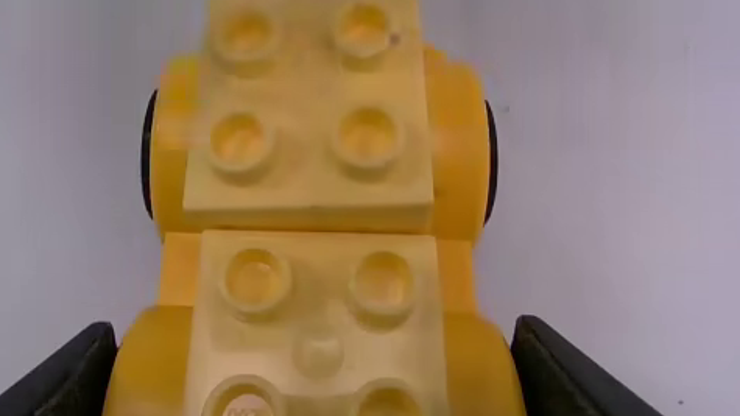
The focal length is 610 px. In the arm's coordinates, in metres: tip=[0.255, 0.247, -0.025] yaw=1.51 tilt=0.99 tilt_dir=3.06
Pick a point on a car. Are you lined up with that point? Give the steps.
Car: pixel (307, 156)
Spot straight below the gripper: (316, 355)
Gap right in the image ≈ -0.001 m
Gap up in the image ≈ 0.020 m
Image right, in the arm's axes = (cos(yaw), sin(yaw)) = (cos(1.51), sin(1.51)) = (0.061, 0.998)
Image up, in the arm's axes = (-sin(yaw), cos(yaw)) = (-0.998, 0.061)
Move = gap right * image right + gap up * image up = -0.001 * (0.061, 0.998) + 0.020 * (-0.998, 0.061) = (-0.020, 0.000) m
Goal = tip + move = (0.255, 0.247) + (-0.020, 0.000) = (0.235, 0.247) m
Distance to move = sqrt((-0.020)^2 + 0.000^2) = 0.02000 m
Lined up (within 0.02 m)? 0.02000 >= 0.02, so no
